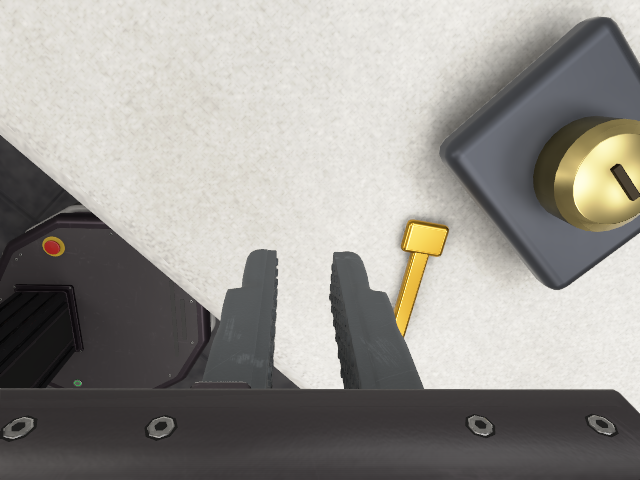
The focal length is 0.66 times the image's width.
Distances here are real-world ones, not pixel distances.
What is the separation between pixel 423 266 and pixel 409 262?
1.3 centimetres

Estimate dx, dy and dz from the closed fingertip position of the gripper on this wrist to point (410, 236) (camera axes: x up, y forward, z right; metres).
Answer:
(0.016, 0.203, 0.083)

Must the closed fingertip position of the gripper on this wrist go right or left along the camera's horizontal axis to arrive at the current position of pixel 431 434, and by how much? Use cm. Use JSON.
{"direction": "right", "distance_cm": 2.4}

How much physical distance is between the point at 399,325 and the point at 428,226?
0.098 meters

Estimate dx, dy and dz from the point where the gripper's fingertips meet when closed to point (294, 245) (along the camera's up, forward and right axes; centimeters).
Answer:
(0.8, 21.0, -1.6)

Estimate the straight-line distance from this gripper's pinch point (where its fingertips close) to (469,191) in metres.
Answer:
0.204

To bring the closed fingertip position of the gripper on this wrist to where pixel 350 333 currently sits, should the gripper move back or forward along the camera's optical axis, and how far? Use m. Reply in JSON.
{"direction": "back", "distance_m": 0.050}

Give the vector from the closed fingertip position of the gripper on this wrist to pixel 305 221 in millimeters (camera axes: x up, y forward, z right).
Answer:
(29, 203, -6)

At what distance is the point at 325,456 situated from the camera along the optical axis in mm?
63

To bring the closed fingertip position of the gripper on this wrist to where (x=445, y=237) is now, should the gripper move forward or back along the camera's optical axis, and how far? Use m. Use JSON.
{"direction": "forward", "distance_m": 0.206}

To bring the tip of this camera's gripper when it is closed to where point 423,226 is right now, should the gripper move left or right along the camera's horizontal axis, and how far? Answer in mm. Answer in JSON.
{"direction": "right", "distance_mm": 94}

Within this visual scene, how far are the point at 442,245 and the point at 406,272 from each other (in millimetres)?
39

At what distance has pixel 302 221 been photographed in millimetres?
366

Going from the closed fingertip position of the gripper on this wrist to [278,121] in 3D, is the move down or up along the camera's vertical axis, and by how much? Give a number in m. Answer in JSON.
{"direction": "up", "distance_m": 0.106}

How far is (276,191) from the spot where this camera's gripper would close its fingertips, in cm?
20.2

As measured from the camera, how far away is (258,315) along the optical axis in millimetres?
117

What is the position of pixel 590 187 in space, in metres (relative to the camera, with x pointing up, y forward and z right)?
(0.034, 0.276, 0.174)

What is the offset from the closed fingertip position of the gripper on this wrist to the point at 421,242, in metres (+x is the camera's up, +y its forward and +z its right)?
(0.011, 0.205, 0.093)

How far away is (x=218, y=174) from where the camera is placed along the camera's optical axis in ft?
1.143

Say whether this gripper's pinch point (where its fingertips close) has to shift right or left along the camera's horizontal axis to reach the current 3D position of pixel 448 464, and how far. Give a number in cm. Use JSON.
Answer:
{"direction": "right", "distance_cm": 2.5}
